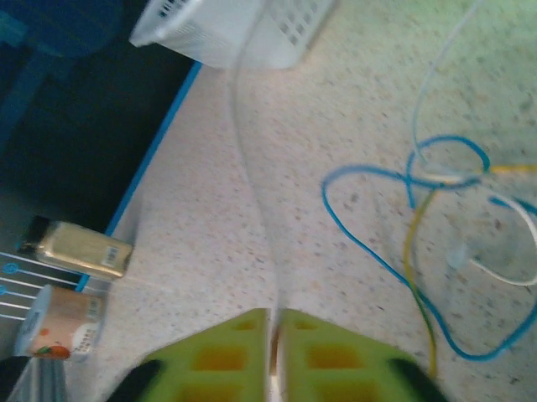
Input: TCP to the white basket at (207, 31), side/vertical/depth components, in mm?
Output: Left by 47 millimetres / up by 80 millimetres / forward by 199 millimetres
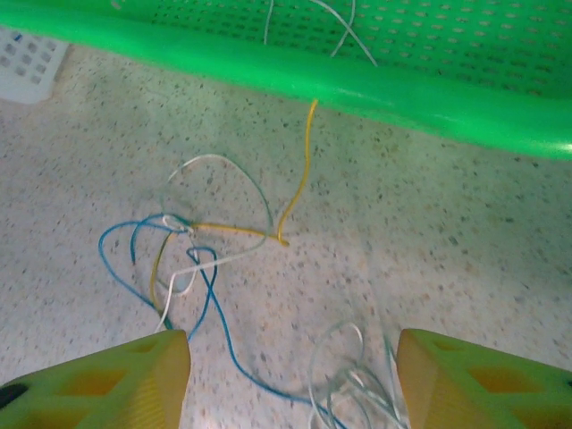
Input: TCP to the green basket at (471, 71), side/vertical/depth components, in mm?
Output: Right by 98 millimetres / up by 61 millimetres / forward by 137 millimetres
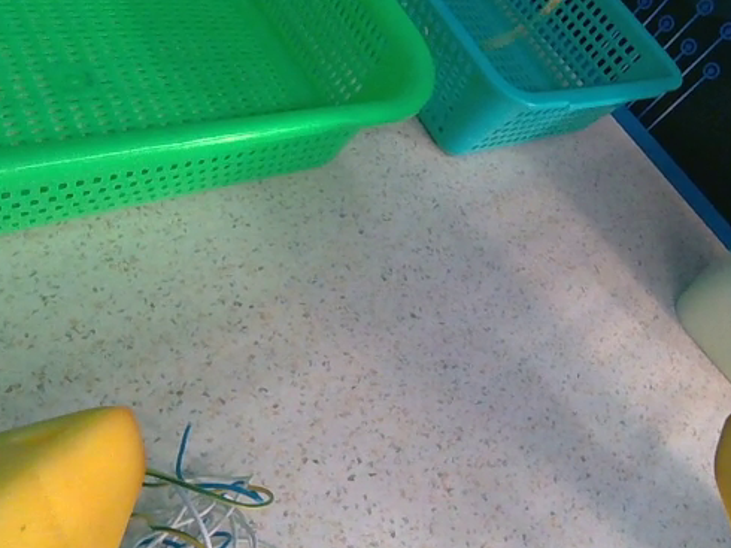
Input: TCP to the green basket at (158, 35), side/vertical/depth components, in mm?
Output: Left by 191 millimetres / up by 10 millimetres / forward by 354 millimetres
